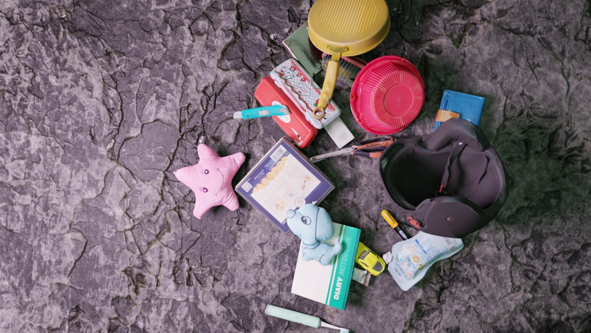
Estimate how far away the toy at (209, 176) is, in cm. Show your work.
Opposite edges: (200, 143), (200, 219)
True span across the line of sight ≈ 19.5 cm
Apparent span = 219 − 143 = 76 px
Focal length ≈ 420 px
Distance = focal length × true span ÷ apparent span = 420 × 19.5 ÷ 76 = 107.8 cm
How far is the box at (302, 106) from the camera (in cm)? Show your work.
Opposite edges: (273, 68), (324, 127)
True span across the line of sight ≈ 19.3 cm
Apparent span = √((324 − 273)² + (127 − 68)²) = 78 px
Distance = focal length × true span ÷ apparent span = 420 × 19.3 ÷ 78 = 103.9 cm
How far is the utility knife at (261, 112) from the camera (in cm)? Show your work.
Opposite edges: (233, 115), (288, 109)
True span across the line of sight ≈ 14.2 cm
Apparent span = √((288 − 233)² + (115 − 109)²) = 55 px
Distance = focal length × true span ÷ apparent span = 420 × 14.2 ÷ 55 = 108.4 cm
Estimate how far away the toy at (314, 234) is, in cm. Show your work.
Opposite edges: (302, 205), (328, 265)
True span across the line of sight ≈ 15.9 cm
Apparent span = √((328 − 302)² + (265 − 205)²) = 65 px
Distance = focal length × true span ÷ apparent span = 420 × 15.9 ÷ 65 = 102.7 cm
